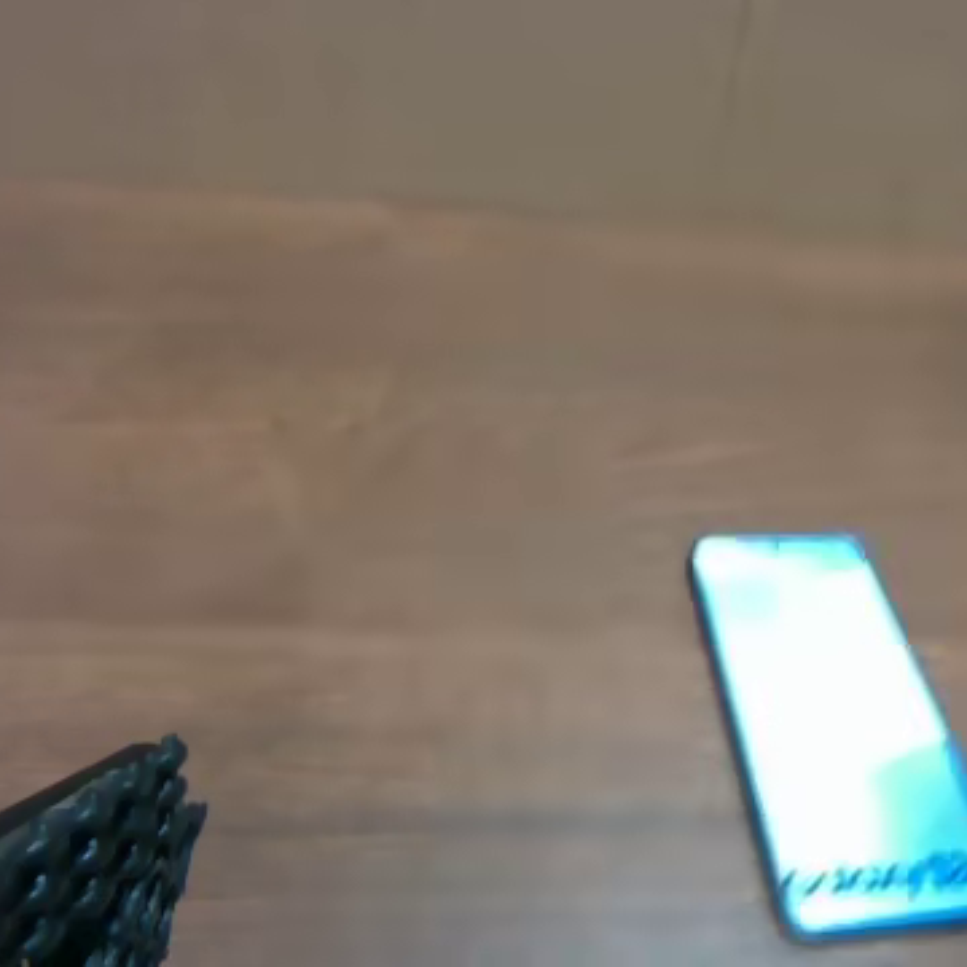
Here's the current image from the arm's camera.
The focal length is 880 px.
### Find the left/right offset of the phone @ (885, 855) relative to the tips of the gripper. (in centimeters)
right: 8.4

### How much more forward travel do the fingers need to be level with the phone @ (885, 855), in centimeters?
11.7

